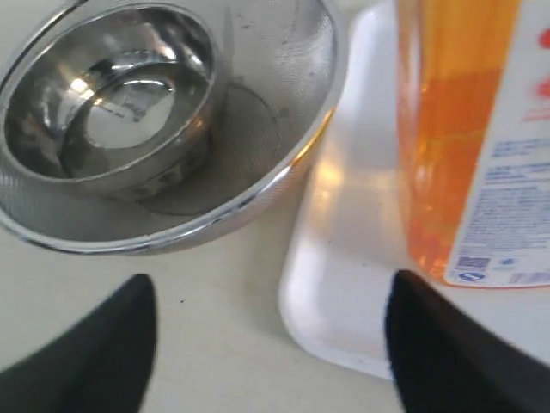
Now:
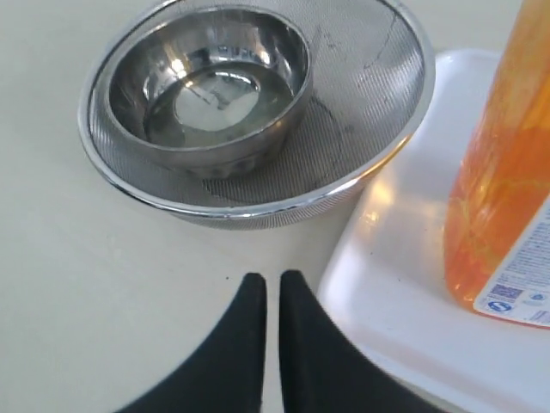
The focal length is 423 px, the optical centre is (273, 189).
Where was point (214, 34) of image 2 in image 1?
[114, 41]
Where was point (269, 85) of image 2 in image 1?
[184, 83]
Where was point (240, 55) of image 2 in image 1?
[144, 57]
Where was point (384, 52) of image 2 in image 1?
[298, 21]
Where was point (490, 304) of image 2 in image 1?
[461, 275]
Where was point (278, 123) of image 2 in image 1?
[197, 122]
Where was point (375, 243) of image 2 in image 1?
[332, 230]
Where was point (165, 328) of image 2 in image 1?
hidden
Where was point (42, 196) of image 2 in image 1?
out of view
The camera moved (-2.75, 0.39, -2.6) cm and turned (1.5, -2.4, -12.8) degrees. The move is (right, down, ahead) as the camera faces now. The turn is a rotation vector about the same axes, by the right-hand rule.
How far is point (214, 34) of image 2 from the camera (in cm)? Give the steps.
Match in image 1: (114, 41)
Lens distortion: small
Corrected for the turn = (114, 41) rotated by (-1.5, 2.4, 12.8) degrees = (170, 26)
Shift in x = 170 - 214 = -44 px
Pixels from centre = 170 - 273 = -103 px
Depth = (focal length * move right - pixels from centre * move ahead) / shift = (423 * (-2.75) - (-103) * (-2.6)) / (-44) = (-1163.25 - 267.8) / (-44) = -1431.05 / (-44) = 32.5 cm
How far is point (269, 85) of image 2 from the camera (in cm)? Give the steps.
Match in image 1: (184, 83)
Lens distortion: small
Corrected for the turn = (184, 83) rotated by (-1.5, 2.4, 12.8) degrees = (227, 80)
Shift in x = 227 - 269 = -42 px
Pixels from centre = 227 - 273 = -46 px
Depth = (focal length * move right - pixels from centre * move ahead) / shift = (423 * (-2.75) - (-46) * (-2.6)) / (-42) = (-1163.25 - 119.6) / (-42) = -1282.85 / (-42) = 30.5 cm
